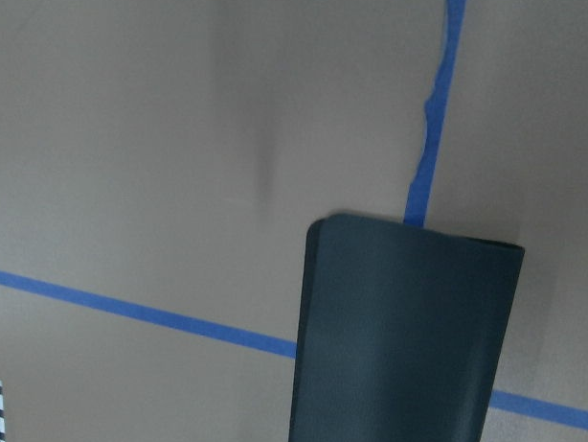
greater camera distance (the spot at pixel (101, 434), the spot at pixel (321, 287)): the spot at pixel (101, 434)
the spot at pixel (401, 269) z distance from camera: 217 millimetres
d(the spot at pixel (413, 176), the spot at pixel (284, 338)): 115 millimetres
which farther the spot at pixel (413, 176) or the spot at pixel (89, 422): the spot at pixel (89, 422)
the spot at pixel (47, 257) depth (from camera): 288 millimetres
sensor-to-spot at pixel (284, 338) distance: 252 millimetres
